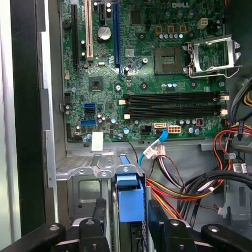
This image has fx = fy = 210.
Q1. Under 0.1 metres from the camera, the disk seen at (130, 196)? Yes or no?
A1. no

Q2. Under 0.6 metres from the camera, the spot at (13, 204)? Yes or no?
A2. yes

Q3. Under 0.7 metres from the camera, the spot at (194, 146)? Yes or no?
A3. yes

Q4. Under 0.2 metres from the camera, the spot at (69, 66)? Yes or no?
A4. no

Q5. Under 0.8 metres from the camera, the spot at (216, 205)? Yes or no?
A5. yes

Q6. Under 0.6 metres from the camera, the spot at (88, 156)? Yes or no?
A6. yes

